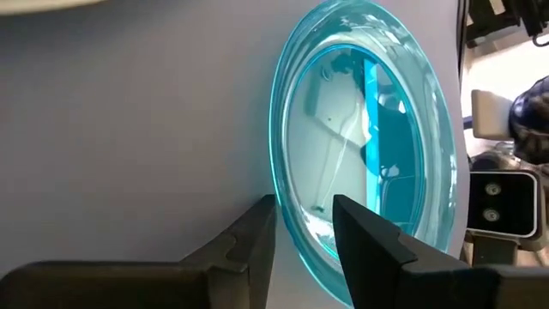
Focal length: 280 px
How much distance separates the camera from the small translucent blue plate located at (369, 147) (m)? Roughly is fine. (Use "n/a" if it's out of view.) I'd estimate 0.16 m.
